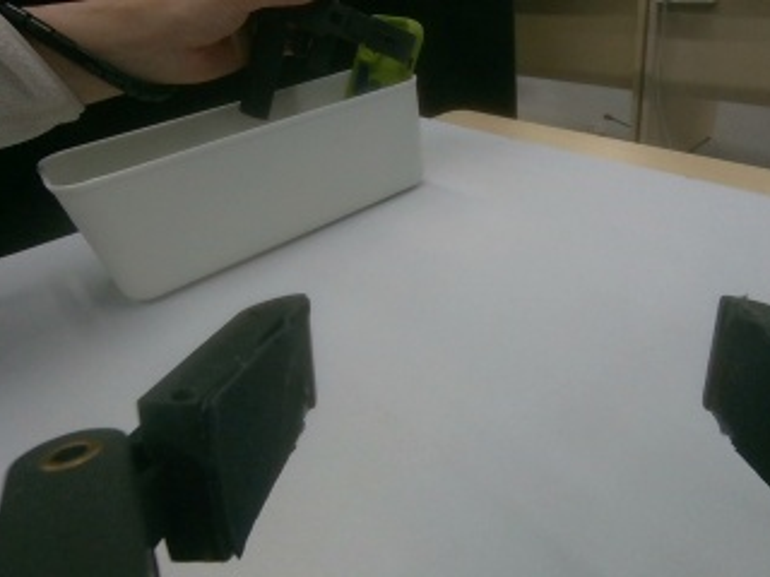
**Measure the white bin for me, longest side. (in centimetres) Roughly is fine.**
26

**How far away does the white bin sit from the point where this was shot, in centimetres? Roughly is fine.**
36

